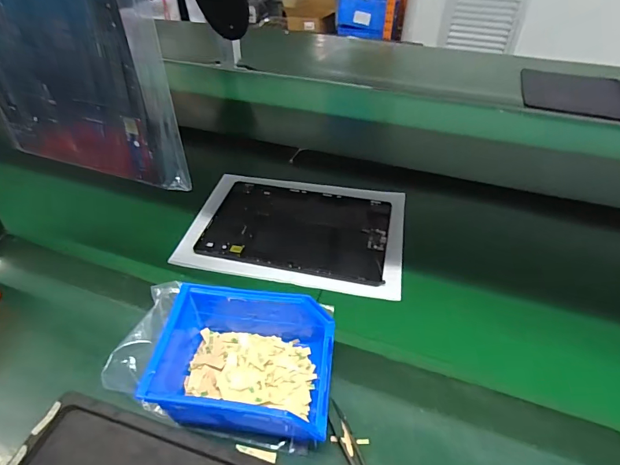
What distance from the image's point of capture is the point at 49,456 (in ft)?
1.047

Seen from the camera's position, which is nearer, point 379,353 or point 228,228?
point 379,353

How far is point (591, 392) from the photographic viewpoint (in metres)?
0.384

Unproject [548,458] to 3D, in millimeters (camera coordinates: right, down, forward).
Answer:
(192, 182, 330)

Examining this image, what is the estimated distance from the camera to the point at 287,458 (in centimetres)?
32.2

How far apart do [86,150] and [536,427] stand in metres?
0.457

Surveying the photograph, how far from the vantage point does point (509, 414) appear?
355 mm

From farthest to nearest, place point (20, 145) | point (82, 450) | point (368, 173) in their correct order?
point (368, 173) → point (20, 145) → point (82, 450)

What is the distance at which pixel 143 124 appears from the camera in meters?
0.302

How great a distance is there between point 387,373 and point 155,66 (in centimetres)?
32.9

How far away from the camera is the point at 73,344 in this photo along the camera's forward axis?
411mm

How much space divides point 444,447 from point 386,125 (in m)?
0.652

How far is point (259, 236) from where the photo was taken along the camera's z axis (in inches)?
21.15

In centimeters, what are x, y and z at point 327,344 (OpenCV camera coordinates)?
(1.6, 10.1, 36.2)

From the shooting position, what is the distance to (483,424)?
13.72 inches

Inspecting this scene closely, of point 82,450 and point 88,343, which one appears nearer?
point 82,450

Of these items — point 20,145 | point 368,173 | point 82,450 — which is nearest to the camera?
point 82,450

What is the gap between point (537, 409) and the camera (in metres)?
0.360

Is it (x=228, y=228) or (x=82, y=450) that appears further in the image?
(x=228, y=228)

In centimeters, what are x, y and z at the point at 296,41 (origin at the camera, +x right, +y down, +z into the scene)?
(-3.9, -56.1, 117.9)

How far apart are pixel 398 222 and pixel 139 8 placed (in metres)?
0.399

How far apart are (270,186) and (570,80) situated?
79.8cm

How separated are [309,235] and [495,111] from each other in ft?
1.928
